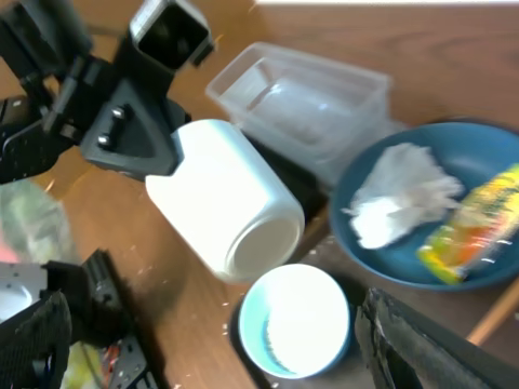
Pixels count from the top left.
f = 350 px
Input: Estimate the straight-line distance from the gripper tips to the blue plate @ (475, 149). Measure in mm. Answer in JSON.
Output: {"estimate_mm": 416}
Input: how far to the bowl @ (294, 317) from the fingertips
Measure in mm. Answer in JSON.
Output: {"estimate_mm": 350}
